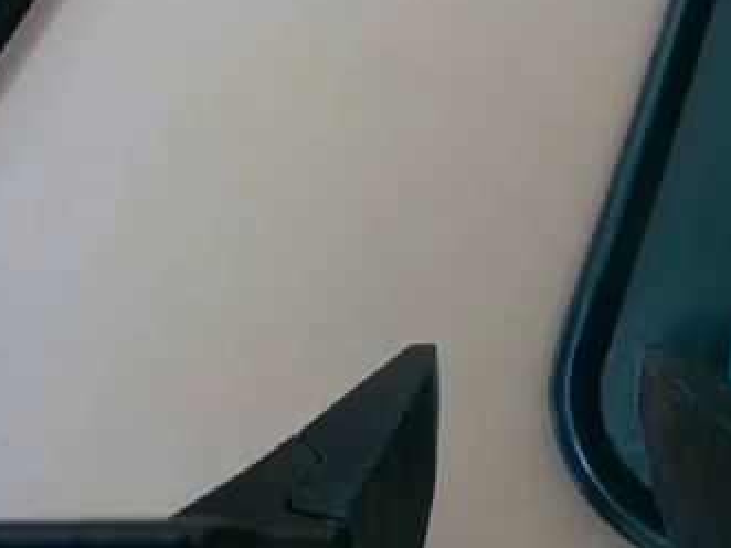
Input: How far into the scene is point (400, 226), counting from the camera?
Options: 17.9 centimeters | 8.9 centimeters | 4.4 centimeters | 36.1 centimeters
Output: 36.1 centimeters
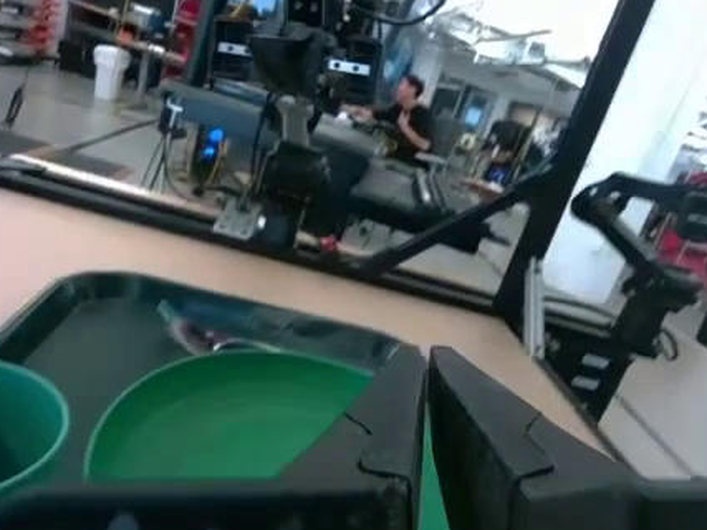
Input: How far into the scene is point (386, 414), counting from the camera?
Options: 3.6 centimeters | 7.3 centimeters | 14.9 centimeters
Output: 7.3 centimeters
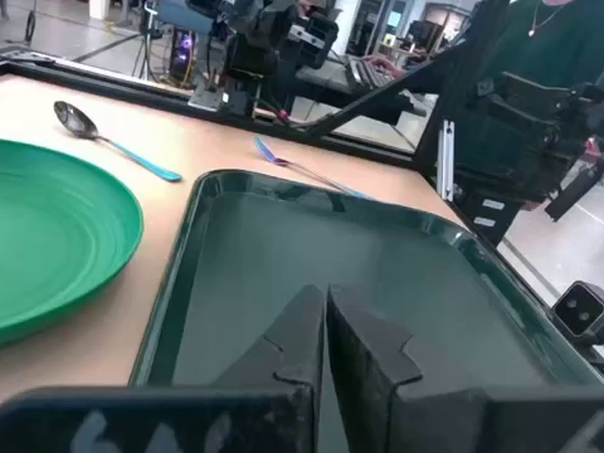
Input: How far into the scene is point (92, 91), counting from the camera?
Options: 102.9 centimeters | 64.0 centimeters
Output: 64.0 centimeters
